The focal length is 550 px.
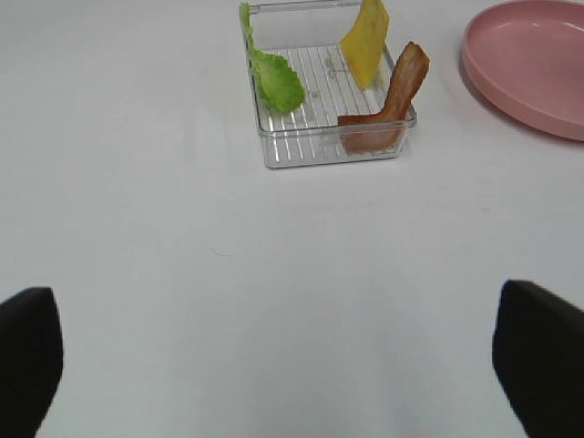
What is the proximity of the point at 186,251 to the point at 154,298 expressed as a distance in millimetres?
45

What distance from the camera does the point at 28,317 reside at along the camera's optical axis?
10.6 centimetres

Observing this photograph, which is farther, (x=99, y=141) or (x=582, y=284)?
(x=99, y=141)

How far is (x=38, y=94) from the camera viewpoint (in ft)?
1.713

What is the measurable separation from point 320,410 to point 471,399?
97 millimetres

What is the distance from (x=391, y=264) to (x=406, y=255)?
0.015 meters

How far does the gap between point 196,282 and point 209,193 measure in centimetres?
8.5

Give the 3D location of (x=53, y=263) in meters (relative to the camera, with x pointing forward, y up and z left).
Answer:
(0.411, -0.033, 0.179)

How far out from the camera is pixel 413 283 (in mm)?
413

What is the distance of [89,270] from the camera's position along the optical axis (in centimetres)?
40.9

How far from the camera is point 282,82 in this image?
507 millimetres

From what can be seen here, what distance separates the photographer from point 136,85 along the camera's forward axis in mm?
536

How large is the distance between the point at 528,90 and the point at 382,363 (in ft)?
1.082

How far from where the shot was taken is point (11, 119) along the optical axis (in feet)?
1.643

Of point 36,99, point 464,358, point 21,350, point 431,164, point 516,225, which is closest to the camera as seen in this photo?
point 21,350

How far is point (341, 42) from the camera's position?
22.86 inches

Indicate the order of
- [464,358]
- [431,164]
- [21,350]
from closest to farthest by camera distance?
[21,350] < [464,358] < [431,164]

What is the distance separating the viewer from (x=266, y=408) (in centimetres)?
35.4

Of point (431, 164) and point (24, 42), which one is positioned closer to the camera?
point (431, 164)

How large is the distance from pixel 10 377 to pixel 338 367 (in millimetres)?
292

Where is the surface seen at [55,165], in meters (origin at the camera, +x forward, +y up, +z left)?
(0.469, 0.046, 0.205)

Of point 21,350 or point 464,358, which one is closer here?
point 21,350

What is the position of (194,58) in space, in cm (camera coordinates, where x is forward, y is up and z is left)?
(56.6, 17.0, 10.3)
